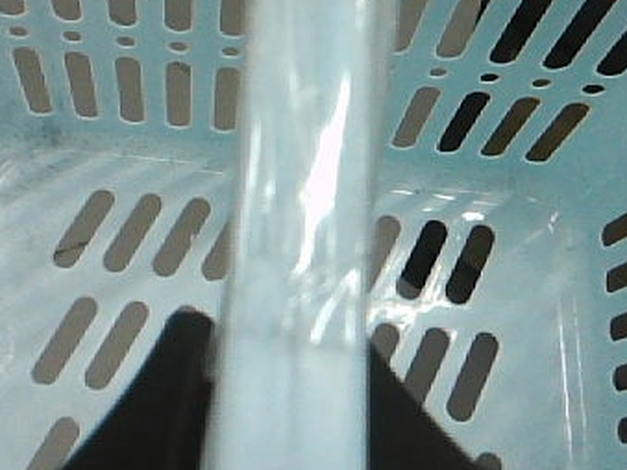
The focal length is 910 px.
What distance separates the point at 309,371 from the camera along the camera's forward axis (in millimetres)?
84

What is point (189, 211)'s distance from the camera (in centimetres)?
34.2

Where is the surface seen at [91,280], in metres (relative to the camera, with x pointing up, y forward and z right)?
(-0.017, 0.330, -0.080)

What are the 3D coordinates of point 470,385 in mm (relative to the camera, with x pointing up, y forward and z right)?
(-51, 326, 54)

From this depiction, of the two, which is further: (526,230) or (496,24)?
(526,230)

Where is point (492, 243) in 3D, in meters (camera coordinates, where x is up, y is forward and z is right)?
(-0.003, 0.351, 0.067)

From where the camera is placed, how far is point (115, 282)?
331 millimetres

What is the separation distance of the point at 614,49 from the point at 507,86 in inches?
1.57

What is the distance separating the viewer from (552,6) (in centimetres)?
25.9

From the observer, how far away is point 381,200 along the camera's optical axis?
352 mm

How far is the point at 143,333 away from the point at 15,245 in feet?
0.187

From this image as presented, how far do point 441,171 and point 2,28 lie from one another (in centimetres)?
17.0

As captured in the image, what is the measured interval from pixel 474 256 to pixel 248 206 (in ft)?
0.867

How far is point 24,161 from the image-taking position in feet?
1.098

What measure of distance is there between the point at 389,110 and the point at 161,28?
0.082 meters

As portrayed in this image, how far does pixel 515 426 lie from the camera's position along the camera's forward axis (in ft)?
1.054

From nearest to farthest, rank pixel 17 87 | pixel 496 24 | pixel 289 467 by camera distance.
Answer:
pixel 289 467, pixel 496 24, pixel 17 87

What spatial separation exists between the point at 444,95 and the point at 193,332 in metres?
0.194

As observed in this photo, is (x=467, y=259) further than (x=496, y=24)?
Yes

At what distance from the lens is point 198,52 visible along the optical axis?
0.285 m

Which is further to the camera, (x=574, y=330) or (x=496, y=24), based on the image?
(x=574, y=330)

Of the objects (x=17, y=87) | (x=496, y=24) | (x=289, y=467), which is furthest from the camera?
(x=17, y=87)

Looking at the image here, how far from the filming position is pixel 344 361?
8.5cm
